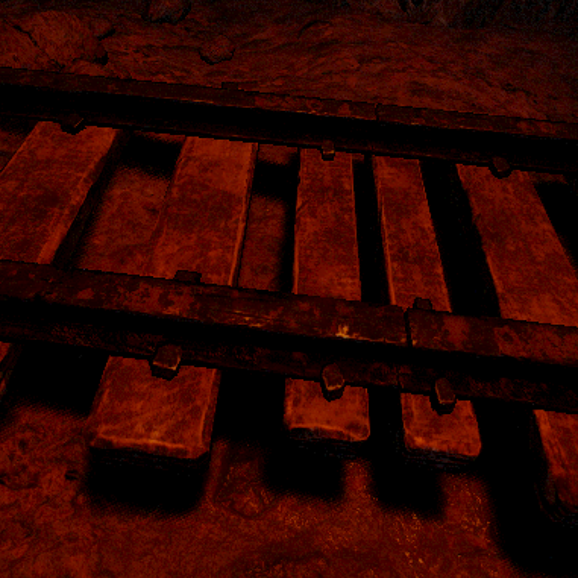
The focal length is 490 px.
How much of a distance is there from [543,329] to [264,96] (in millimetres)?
906

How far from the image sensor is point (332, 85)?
2.01 m

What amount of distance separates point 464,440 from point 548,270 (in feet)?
1.63

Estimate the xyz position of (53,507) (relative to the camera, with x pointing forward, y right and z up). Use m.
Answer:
(0.93, -0.45, -0.41)

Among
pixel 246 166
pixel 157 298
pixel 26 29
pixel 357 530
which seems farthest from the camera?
pixel 26 29

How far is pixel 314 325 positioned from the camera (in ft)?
2.84

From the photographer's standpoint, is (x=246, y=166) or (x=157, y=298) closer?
(x=157, y=298)

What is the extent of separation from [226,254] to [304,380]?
1.10ft

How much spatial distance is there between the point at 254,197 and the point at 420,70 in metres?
1.14

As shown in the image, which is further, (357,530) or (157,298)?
(357,530)

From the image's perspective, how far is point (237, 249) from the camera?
3.57 ft

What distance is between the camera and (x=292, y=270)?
3.58 ft

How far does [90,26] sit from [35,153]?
103 centimetres

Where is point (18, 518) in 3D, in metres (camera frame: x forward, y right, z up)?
(0.89, -0.50, -0.42)

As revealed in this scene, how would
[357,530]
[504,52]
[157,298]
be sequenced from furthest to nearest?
[504,52] → [357,530] → [157,298]

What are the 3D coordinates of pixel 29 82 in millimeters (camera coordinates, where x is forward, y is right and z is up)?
(1260, -736, 585)

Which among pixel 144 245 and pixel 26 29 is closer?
pixel 144 245

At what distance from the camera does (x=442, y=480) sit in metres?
1.11

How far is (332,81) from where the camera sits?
2.02 meters

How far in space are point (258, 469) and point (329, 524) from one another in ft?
0.56

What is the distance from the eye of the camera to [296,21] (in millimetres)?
2411

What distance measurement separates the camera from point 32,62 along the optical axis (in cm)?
151

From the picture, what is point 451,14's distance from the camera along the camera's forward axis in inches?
97.7
